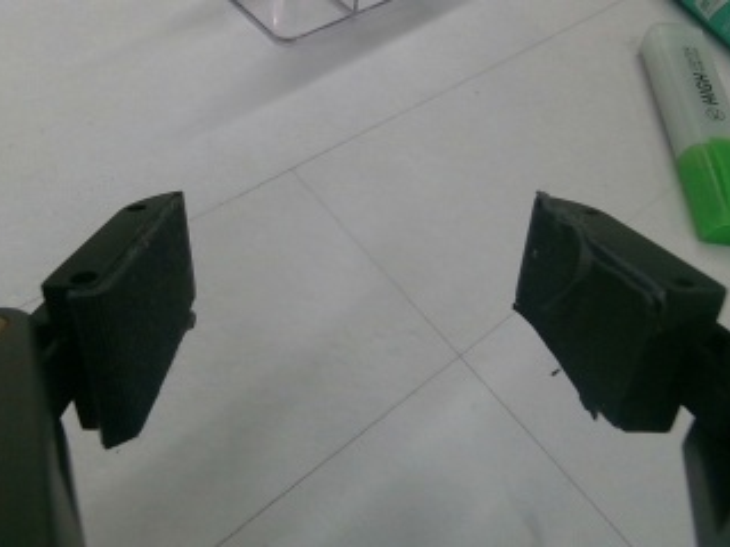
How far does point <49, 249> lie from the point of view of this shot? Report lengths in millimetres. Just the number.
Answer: 156
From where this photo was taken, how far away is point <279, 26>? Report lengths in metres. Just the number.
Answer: 0.232
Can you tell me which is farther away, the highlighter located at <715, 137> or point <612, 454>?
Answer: highlighter located at <715, 137>
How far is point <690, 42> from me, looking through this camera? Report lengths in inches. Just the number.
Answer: 9.2
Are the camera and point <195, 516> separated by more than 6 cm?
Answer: Yes.
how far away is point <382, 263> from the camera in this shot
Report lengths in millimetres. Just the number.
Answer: 172
